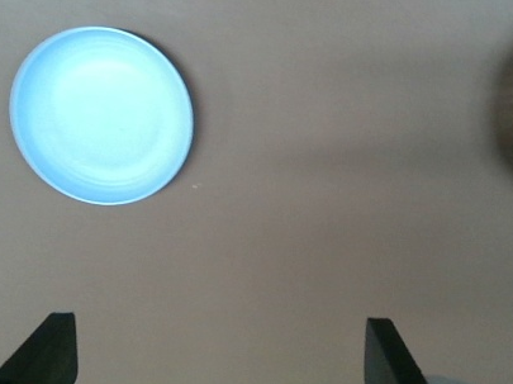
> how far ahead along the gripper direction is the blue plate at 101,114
40.2 cm or so.
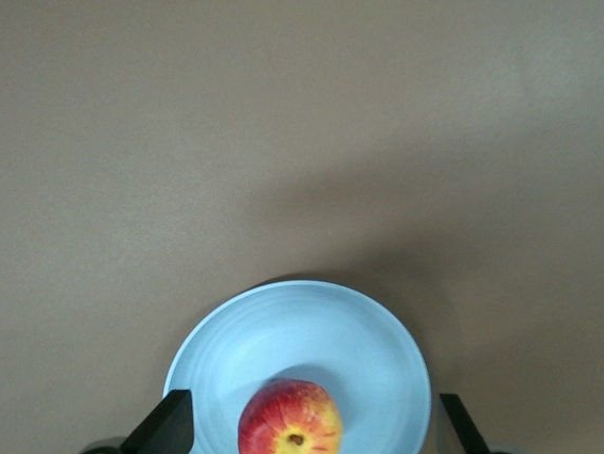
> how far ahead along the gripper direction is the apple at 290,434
10.4 cm or so.
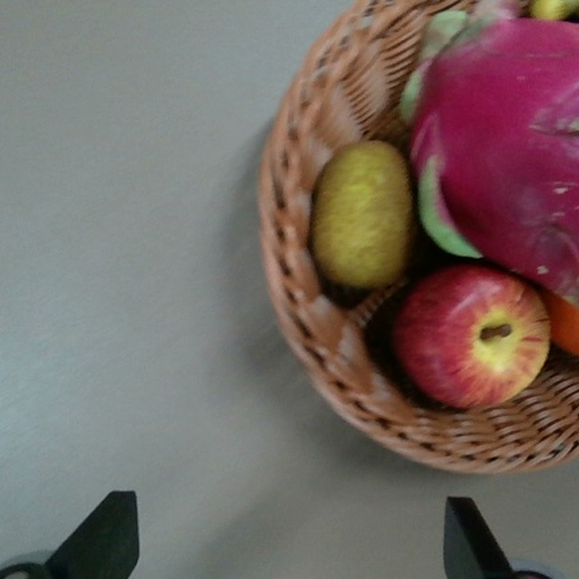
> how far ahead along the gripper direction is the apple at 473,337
7.7 cm or so.
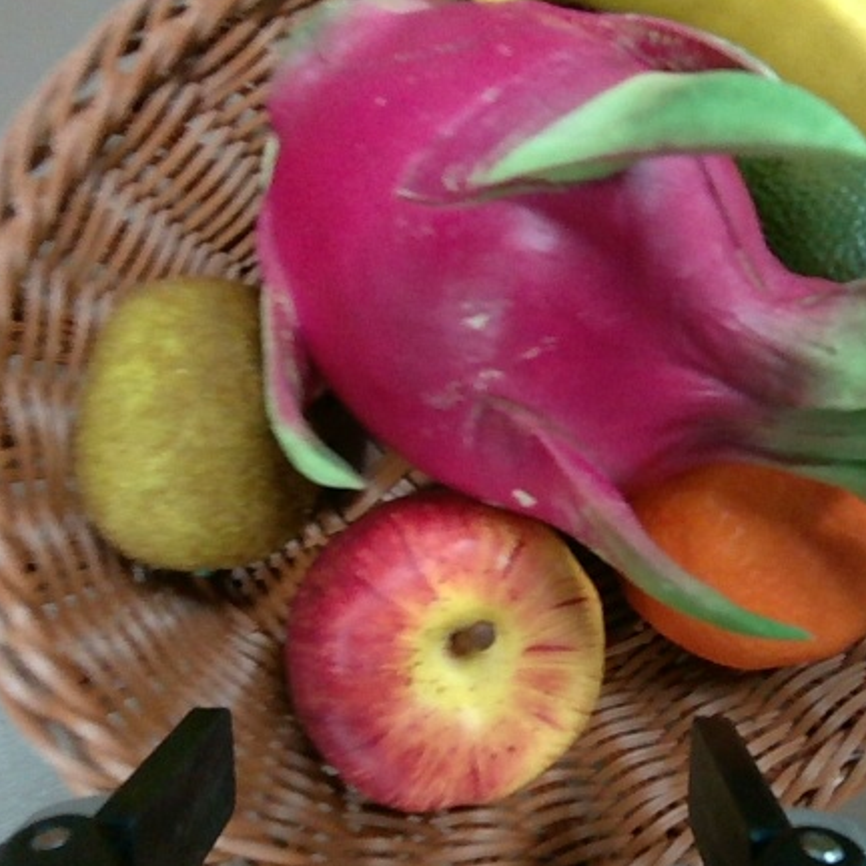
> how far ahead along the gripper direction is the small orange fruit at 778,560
0.8 cm or so.
